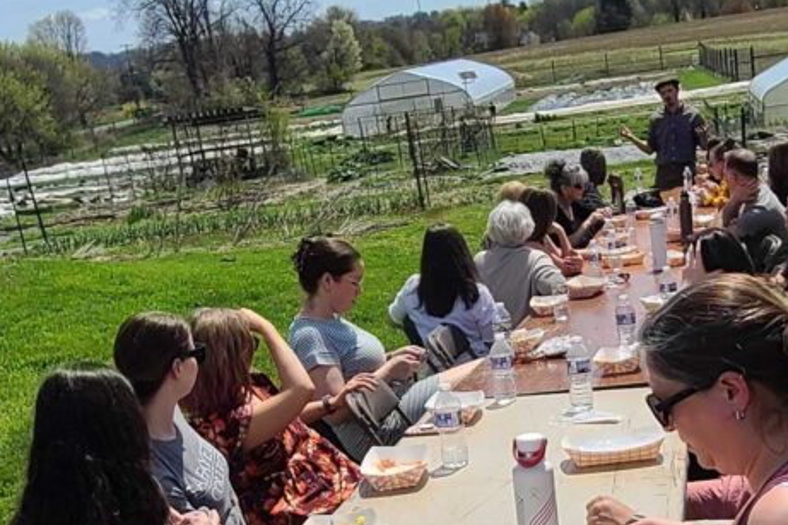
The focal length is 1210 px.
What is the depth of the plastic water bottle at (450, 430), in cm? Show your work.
Edges: (440, 388), (457, 471)
Physical size ~ 33.4 cm
Size in the image = sqrt((457 - 440)**2 + (471 - 388)**2) = 85 px
Distance = focal length * physical size / size in the image = 1210 * 33.4 / 85 = 475.5 cm
